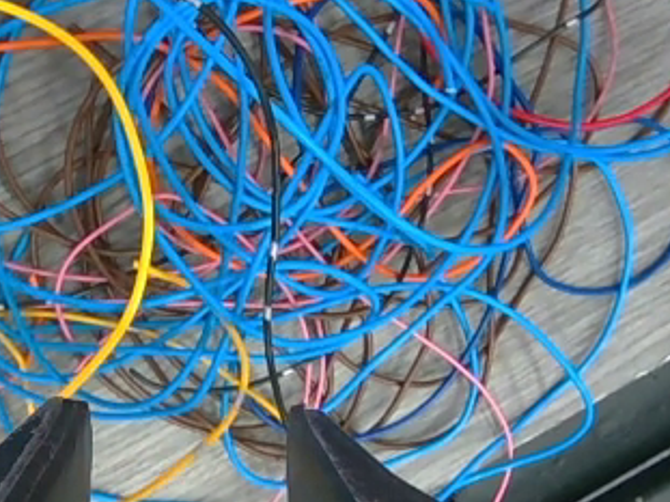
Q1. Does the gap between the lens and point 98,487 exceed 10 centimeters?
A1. yes

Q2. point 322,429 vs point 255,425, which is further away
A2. point 255,425

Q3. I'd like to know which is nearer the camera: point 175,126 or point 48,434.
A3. point 48,434

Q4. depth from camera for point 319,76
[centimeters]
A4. 20.8

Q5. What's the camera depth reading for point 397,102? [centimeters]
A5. 22.2

